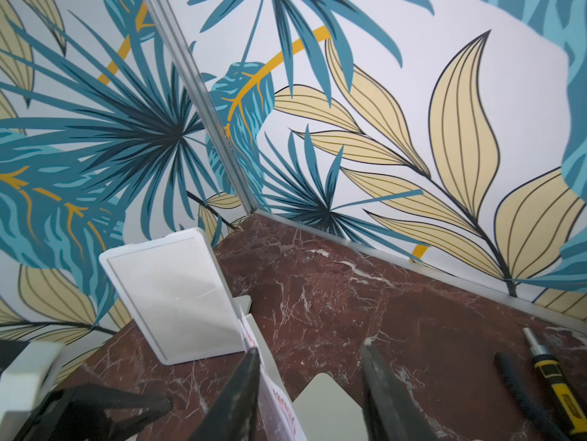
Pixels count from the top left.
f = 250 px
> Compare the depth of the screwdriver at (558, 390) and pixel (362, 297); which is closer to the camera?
the screwdriver at (558, 390)
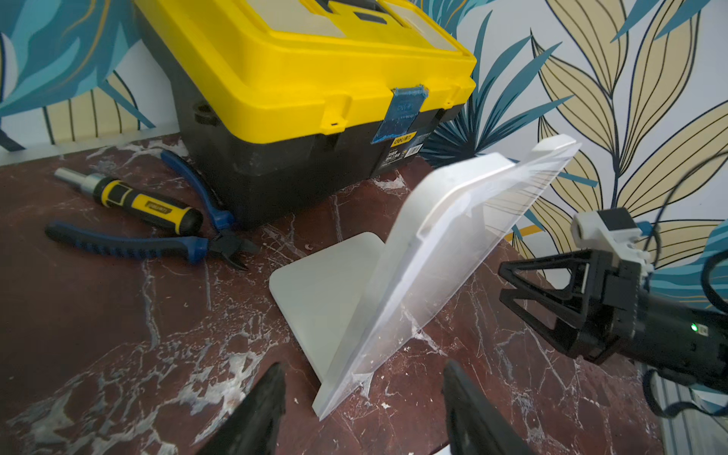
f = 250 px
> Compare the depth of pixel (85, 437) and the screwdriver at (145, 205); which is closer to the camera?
pixel (85, 437)
